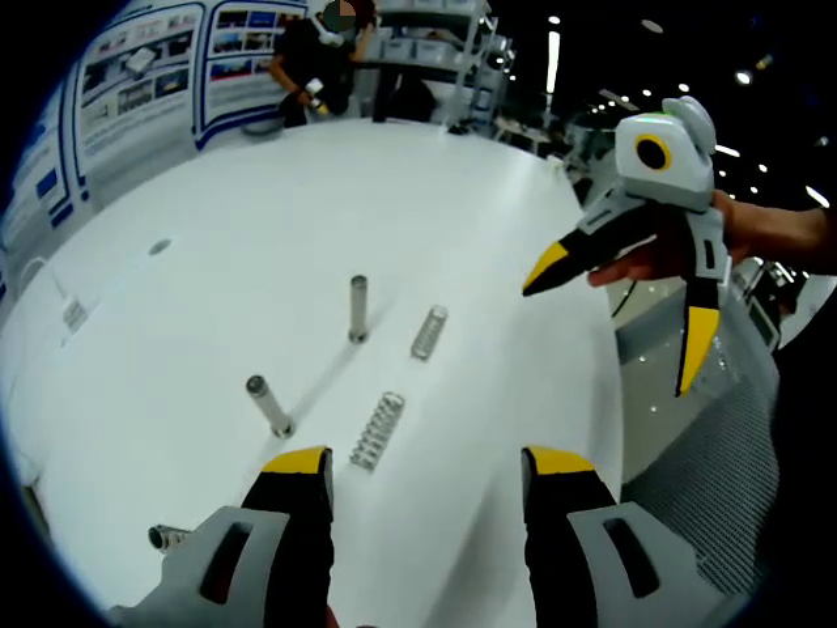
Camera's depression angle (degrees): 45 degrees
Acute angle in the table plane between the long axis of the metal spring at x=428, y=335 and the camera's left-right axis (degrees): 69 degrees
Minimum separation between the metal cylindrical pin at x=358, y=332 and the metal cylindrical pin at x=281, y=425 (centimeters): 8 centimeters
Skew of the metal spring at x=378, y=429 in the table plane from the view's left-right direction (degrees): 69 degrees
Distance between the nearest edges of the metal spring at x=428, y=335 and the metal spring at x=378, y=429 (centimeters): 4 centimeters
